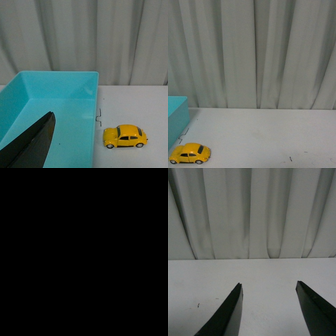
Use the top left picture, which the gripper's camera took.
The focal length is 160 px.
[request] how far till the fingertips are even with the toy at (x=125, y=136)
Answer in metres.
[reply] 0.168
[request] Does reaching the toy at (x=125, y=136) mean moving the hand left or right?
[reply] right
